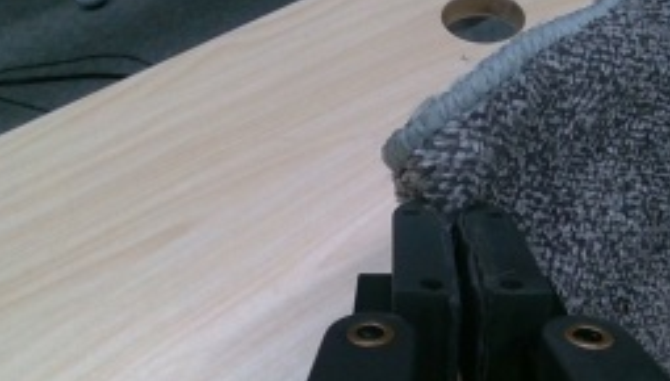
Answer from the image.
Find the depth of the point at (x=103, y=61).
I'd say 133.9 centimetres.

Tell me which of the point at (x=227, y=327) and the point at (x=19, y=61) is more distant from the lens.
That's the point at (x=19, y=61).

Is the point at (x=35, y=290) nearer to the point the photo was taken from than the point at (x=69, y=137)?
yep

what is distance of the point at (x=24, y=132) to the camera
I'd estimate 31.7 centimetres.

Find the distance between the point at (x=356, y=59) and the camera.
Depth: 32.4 centimetres.

